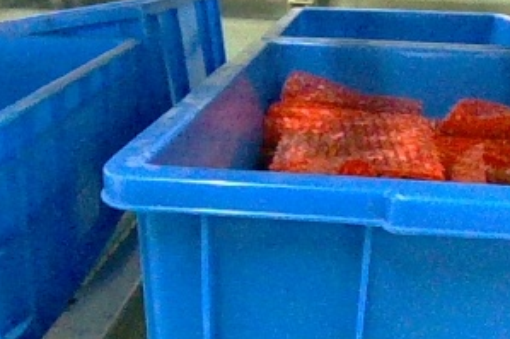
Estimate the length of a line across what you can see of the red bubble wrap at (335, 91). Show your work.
Physical size ≈ 14.3 cm
Edge pixels: (283, 85), (422, 102)
Apparent size = √((422 − 283)² + (102 − 85)²) = 140 px
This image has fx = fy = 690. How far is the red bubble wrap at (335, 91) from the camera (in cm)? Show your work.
Distance = focal length × physical size / apparent size = 690 × 14.3 / 140 = 70.5 cm
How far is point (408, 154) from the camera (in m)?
0.585
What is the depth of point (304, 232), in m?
0.284
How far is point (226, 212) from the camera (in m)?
0.277
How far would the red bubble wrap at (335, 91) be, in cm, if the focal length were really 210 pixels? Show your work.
Distance = focal length × physical size / apparent size = 210 × 14.3 / 140 = 21.4 cm
